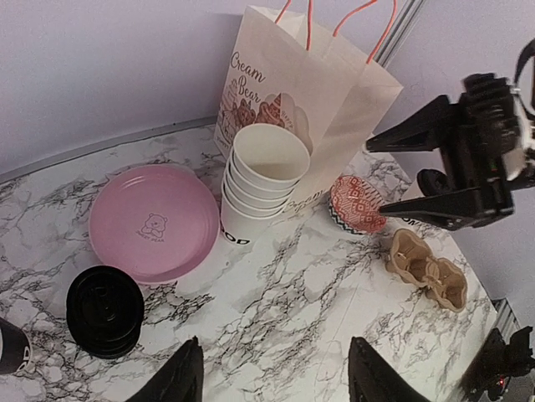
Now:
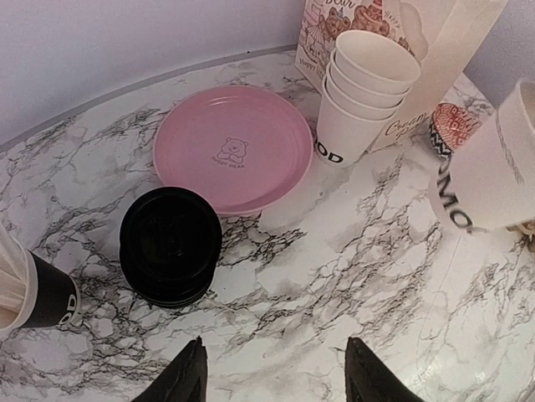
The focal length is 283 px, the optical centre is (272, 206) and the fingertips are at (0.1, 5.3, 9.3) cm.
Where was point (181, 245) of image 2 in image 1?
[114, 311]
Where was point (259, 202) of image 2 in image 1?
[175, 272]
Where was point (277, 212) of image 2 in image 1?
[190, 279]
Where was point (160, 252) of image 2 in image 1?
[98, 316]
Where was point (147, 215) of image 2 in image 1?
[86, 286]
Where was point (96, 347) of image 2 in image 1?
[48, 391]
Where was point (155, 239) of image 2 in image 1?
[93, 305]
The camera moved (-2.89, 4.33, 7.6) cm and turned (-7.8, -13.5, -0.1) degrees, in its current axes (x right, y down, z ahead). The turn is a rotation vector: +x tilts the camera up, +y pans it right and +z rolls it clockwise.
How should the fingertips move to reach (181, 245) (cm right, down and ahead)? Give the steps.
Match in image 1: (114, 311)
Lens distortion: too large to triangulate
Estimated depth ≈ 24.6 cm
Right of the camera ≈ -8.3 cm
Down from the camera ≈ 3.5 cm
Offset = (right, down, depth) - fingertips = (-8.3, 3.5, 24.6) - (0.1, 5.3, 9.3) = (-8.4, -1.8, 15.3) cm
If I closed now, would that point be between the fingertips? no
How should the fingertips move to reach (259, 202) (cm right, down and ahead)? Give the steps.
Match in image 1: (175, 272)
Lens distortion: too large to triangulate
Estimated depth ≈ 32.3 cm
Right of the camera = (x - centre x) × depth / focal length = (259 - 272) × 32.3 / 283 = -1.5 cm
Down from the camera = (y - centre y) × depth / focal length = (202 - 206) × 32.3 / 283 = -0.5 cm
Offset = (right, down, depth) - fingertips = (-1.5, -0.5, 32.3) - (0.1, 5.3, 9.3) = (-1.6, -5.8, 23.0) cm
If I closed now, would that point be between the fingertips? no
